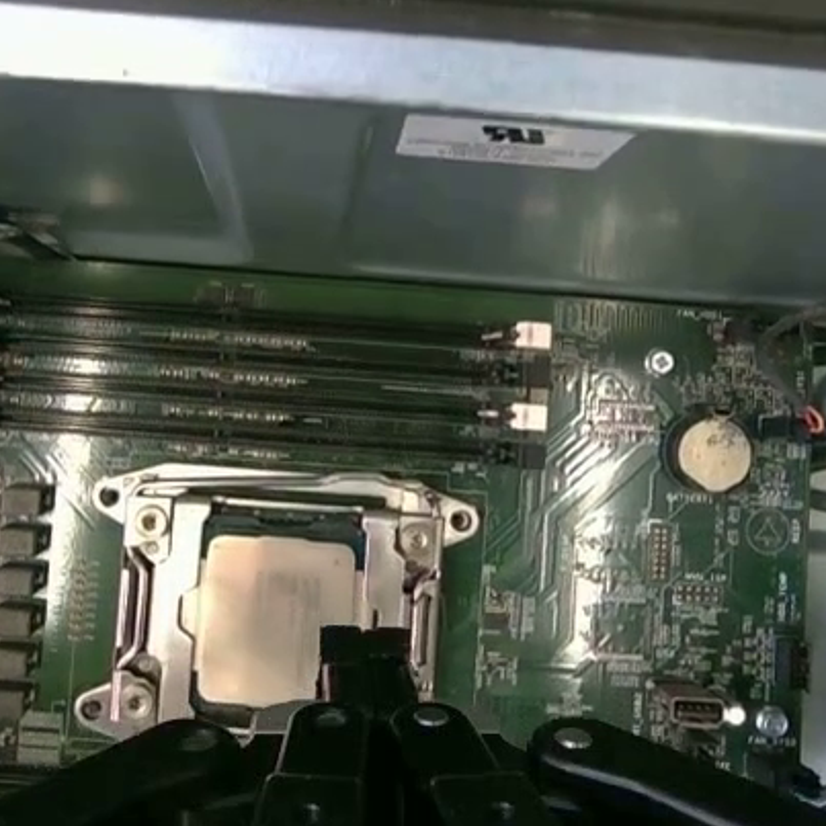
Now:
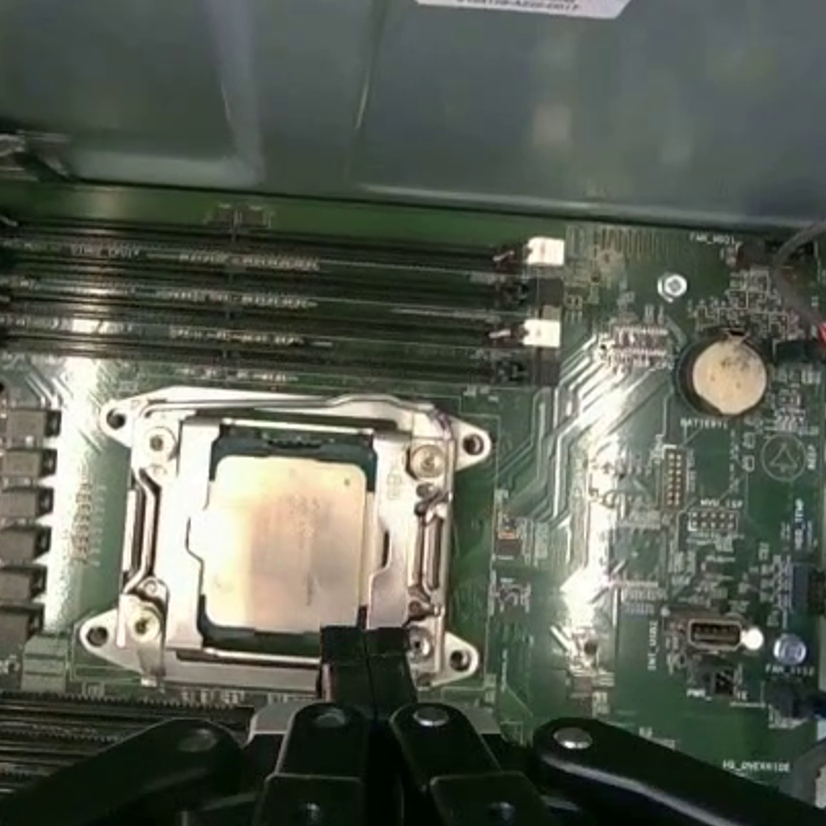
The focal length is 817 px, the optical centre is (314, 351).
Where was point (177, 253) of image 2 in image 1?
[168, 331]
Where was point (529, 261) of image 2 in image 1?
[517, 344]
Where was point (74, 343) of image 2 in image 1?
[68, 421]
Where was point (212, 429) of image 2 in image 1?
[203, 507]
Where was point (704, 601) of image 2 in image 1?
[687, 674]
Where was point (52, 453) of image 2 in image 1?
[46, 529]
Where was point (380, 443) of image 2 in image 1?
[369, 521]
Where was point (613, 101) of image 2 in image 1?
[596, 219]
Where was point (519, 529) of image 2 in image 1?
[506, 604]
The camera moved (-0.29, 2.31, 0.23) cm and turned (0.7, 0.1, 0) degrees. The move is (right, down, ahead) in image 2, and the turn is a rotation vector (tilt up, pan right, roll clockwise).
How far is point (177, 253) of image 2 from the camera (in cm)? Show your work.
Same point in image 1: (168, 331)
Lens distortion: small
Corrected for the turn = (168, 331) rotated by (-0.7, -0.1, 0) degrees = (167, 341)
Disparity in y = 341 − 253 = 88 px
Pixels from centre = 341 − 351 = -10 px
Depth = (focal length × move down − pixels from centre × move ahead) / disparity = (817 × 2.31 − (-10) × 0.23) / 88 = (1887.27 − (-2.3)) / 88 = 1889.57 / 88 = 21.5 cm
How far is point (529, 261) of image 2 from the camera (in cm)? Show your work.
Same point in image 1: (517, 344)
Lens distortion: small
Corrected for the turn = (517, 344) rotated by (-0.7, -0.1, 0) degrees = (515, 354)
Disparity in y = 354 − 261 = 93 px
Pixels from centre = 354 − 351 = 3 px
Depth = (focal length × move down − pixels from centre × move ahead) / disparity = (817 × 2.31 − 3 × 0.23) / 93 = (1887.27 − 0.69) / 93 = 1886.58 / 93 = 20.3 cm
